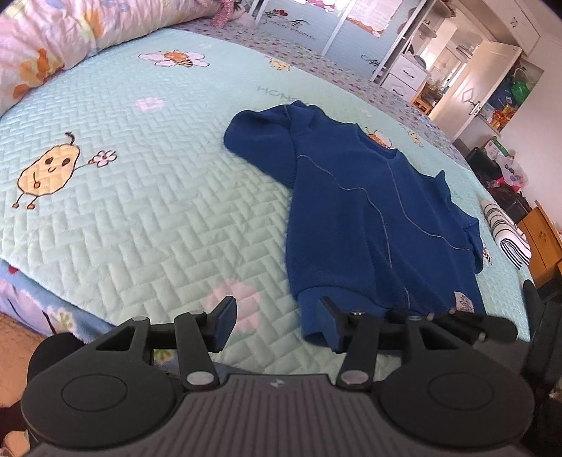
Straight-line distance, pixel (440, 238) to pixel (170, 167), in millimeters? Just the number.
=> 450
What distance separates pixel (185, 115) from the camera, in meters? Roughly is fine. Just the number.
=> 0.36
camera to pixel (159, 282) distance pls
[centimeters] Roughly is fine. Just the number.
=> 20
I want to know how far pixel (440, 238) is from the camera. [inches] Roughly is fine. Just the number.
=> 16
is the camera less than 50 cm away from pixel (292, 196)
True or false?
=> true
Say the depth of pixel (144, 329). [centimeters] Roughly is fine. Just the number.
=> 8
